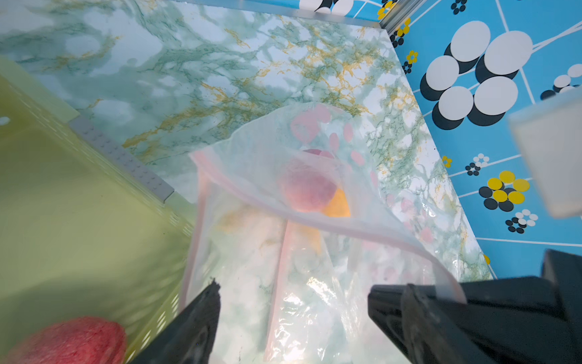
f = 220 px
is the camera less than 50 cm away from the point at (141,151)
Yes.

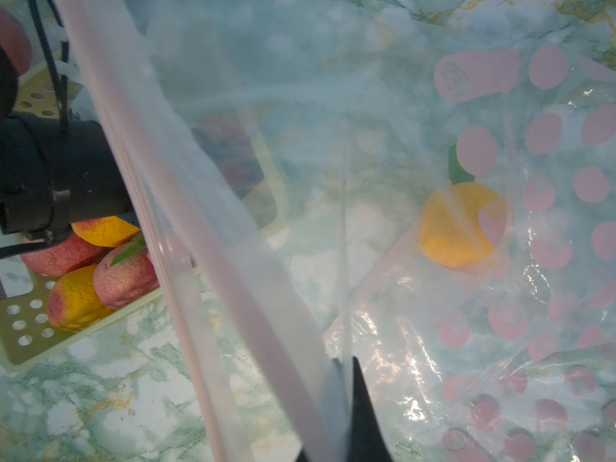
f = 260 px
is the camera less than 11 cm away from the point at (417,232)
No.

